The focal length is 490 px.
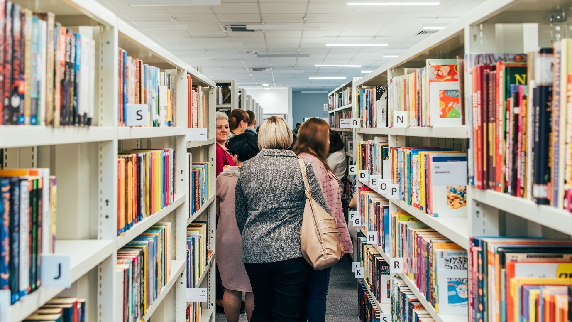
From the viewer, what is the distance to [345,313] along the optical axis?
435 cm

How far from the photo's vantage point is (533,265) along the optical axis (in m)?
1.05

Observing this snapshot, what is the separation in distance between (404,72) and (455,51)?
420mm

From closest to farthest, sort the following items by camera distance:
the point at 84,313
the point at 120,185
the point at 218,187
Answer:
the point at 84,313
the point at 120,185
the point at 218,187

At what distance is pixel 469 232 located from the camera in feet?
4.34

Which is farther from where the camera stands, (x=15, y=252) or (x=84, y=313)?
(x=84, y=313)

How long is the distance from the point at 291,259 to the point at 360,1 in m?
5.40

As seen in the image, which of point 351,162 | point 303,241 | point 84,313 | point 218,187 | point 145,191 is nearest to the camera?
point 84,313

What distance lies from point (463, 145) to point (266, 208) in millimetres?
976

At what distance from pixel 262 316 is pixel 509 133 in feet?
6.34

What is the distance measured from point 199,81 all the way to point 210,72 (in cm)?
1194

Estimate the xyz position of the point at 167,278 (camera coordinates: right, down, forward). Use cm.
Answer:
(-48, 48, 198)

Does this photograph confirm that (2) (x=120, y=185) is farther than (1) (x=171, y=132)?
No

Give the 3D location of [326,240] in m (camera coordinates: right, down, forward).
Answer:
(0.20, 0.39, 2.42)

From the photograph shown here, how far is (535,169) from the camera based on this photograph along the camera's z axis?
97cm

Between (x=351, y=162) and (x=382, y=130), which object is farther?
(x=351, y=162)

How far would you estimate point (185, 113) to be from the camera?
2.31 m

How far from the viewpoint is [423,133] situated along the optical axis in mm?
1764

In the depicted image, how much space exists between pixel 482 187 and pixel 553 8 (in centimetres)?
48

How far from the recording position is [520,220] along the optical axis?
1.33 metres

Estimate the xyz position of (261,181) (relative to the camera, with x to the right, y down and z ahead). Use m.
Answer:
(-0.12, 0.10, 2.47)

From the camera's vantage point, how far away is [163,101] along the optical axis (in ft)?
6.45

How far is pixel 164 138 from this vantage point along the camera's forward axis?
2322mm
